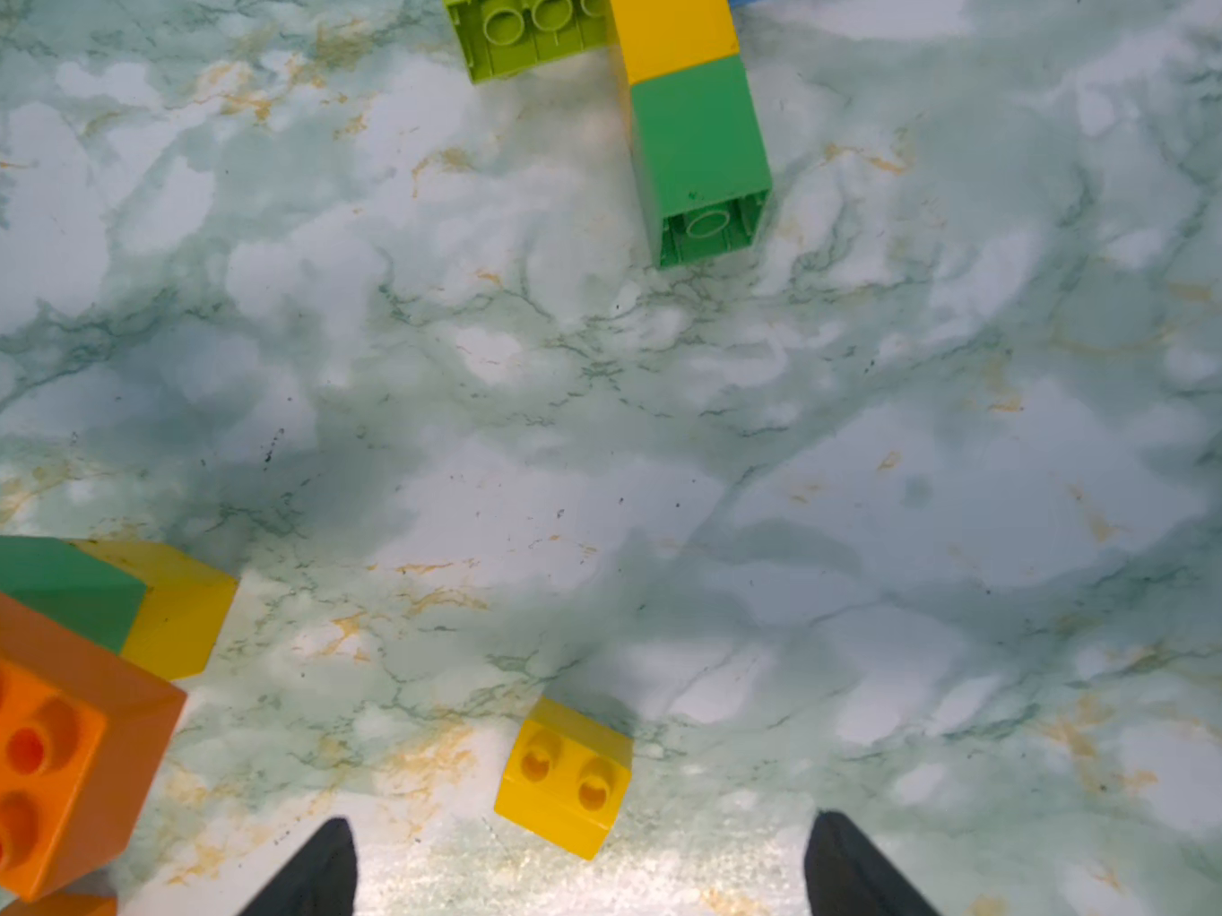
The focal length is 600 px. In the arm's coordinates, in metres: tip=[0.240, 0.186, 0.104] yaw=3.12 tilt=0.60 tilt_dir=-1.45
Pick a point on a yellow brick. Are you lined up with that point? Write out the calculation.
Yellow brick: pixel (570, 764)
Spot straight below the gripper: (591, 747)
Offset right in the image ~ -0.006 m
Offset up in the image ~ -0.004 m
Image right, in the arm's axes = (cos(yaw), sin(yaw)) = (cos(3.12), sin(3.12)) = (-1.000, 0.022)
Image up, in the arm's axes = (-sin(yaw), cos(yaw)) = (-0.022, -1.000)
Move = offset right * image right + offset up * image up = -0.006 * (-1.000, 0.022) + (-0.004) * (-0.022, -1.000) = (0.006, 0.004) m
Goal = tip + move = (0.240, 0.186) + (0.006, 0.004) = (0.246, 0.190) m
Length of the move = sqrt(0.006**2 + 0.004**2) = 0.007 m
Lined up (within 0.02 m)? 0.007 < 0.02, so yes
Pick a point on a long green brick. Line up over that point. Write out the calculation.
Long green brick: pixel (702, 167)
Spot straight below the gripper: (591, 747)
Offset right in the image ~ 0.030 m
Offset up in the image ~ 0.147 m
Image right, in the arm's axes = (cos(yaw), sin(yaw)) = (cos(3.12), sin(3.12)) = (-1.000, 0.022)
Image up, in the arm's axes = (-sin(yaw), cos(yaw)) = (-0.022, -1.000)
Move = offset right * image right + offset up * image up = 0.030 * (-1.000, 0.022) + 0.147 * (-0.022, -1.000) = (-0.033, -0.146) m
Goal = tip + move = (0.240, 0.186) + (-0.033, -0.146) = (0.207, 0.040) m
Length of the move = sqrt((-0.033)**2 + (-0.146)**2) = 0.150 m
Already lined up (within 0.02 m)? 0.150 >= 0.02, so no
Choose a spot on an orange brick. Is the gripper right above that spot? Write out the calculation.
Orange brick: pixel (3, 730)
Spot straight below the gripper: (591, 747)
Offset right in the image ~ -0.094 m
Offset up in the image ~ 0.015 m
Image right, in the arm's axes = (cos(yaw), sin(yaw)) = (cos(3.12), sin(3.12)) = (-1.000, 0.022)
Image up, in the arm's axes = (-sin(yaw), cos(yaw)) = (-0.022, -1.000)
Move = offset right * image right + offset up * image up = -0.094 * (-1.000, 0.022) + 0.015 * (-0.022, -1.000) = (0.094, -0.017) m
Goal = tip + move = (0.240, 0.186) + (0.094, -0.017) = (0.334, 0.169) m
Length of the move = sqrt(0.094**2 + (-0.017)**2) = 0.096 m
Lined up (within 0.02 m)? 0.096 >= 0.02, so no
